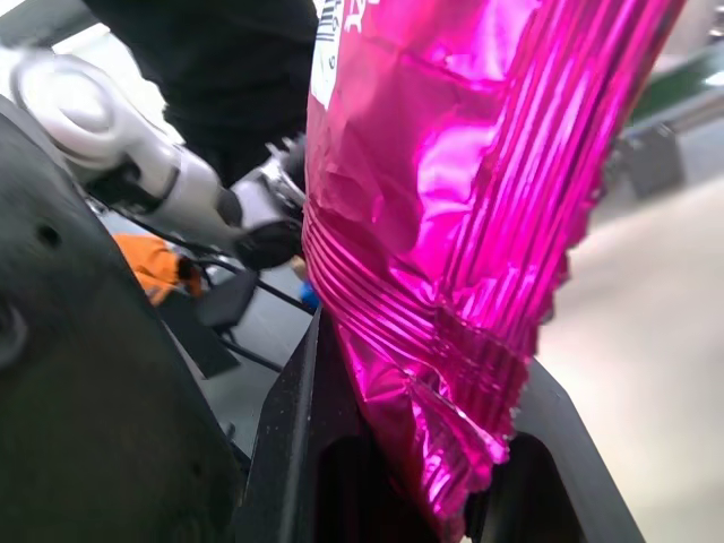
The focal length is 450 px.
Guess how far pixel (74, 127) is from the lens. about 25.4 centimeters
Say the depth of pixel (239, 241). about 37.9 centimeters
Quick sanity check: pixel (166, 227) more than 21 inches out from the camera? no
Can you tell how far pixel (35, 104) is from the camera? about 24.2 centimeters
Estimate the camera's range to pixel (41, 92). about 24.4 centimeters
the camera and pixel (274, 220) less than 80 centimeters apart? yes
